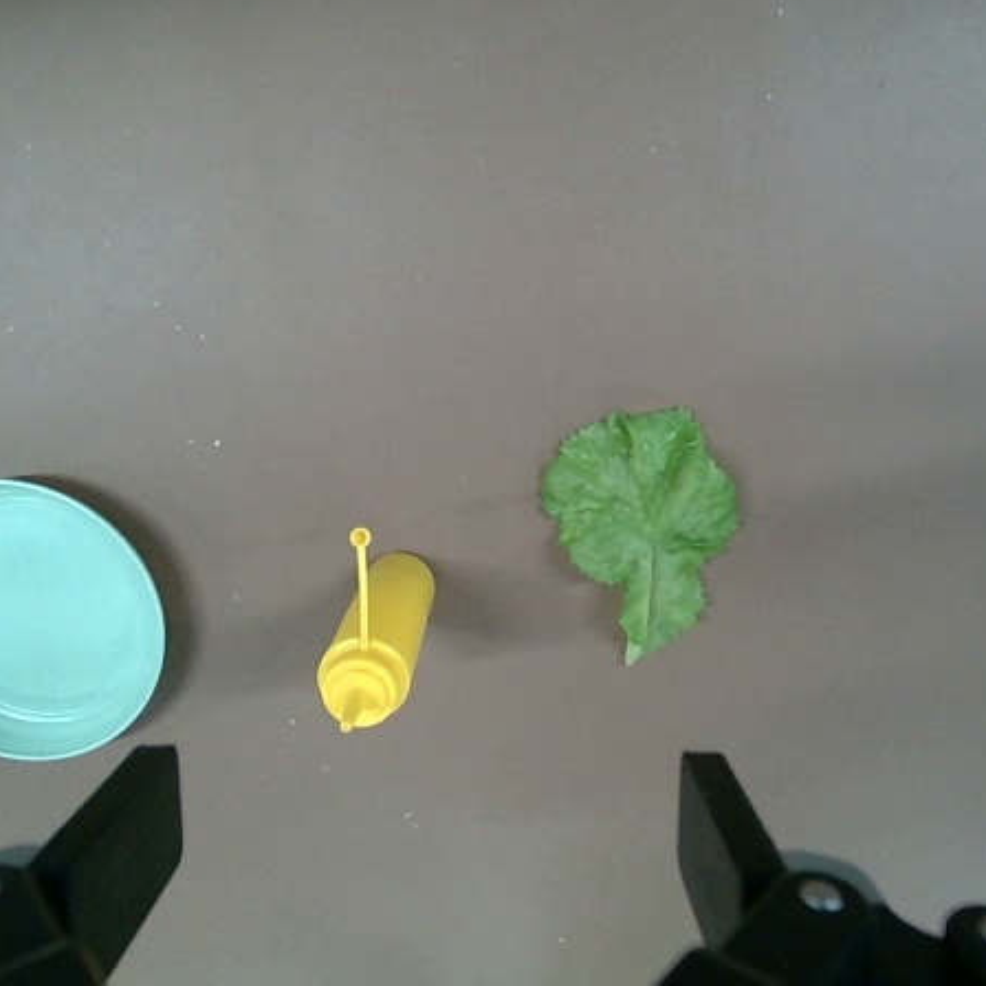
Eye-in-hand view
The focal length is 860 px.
Q: Starting a slow upward pan at the bottom of the picture, which would a viewer see before the other: the leaf or the yellow squeeze bottle at (368,665)?
1. the leaf
2. the yellow squeeze bottle
A: 2
Q: If the leaf got shoved toward the yellow squeeze bottle at (368,665), would it move to the right from the camera's view?
1. no
2. yes
A: 1
Q: Looking from the camera, where would a wedge on the leaf stop it from drifting sideways into the yellow squeeze bottle at (368,665), right or left?
1. right
2. left
A: 2
